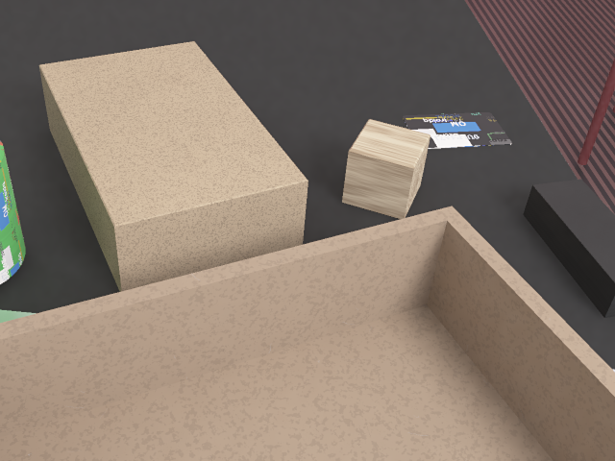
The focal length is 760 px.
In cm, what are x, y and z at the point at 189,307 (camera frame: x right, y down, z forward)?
(-6.3, 4.1, 40.6)

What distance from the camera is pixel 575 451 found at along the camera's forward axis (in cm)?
39.9

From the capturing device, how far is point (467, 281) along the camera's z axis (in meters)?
0.45

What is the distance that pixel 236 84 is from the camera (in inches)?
28.41

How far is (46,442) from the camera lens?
0.40 metres

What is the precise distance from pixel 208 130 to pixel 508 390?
269 millimetres

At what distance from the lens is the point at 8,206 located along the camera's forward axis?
0.47 metres

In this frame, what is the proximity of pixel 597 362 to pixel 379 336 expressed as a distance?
0.461ft

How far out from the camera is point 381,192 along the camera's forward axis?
0.57m

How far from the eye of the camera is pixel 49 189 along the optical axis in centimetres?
57.6

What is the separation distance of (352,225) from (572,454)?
23.2 centimetres

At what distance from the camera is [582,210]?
0.55 meters

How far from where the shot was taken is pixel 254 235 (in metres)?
0.51

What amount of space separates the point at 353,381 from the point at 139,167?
0.647 ft

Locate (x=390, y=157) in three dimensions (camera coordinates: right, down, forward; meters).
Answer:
(0.060, -0.053, 0.553)

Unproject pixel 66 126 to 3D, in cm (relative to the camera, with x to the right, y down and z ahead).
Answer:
(-17.2, -7.4, 53.8)
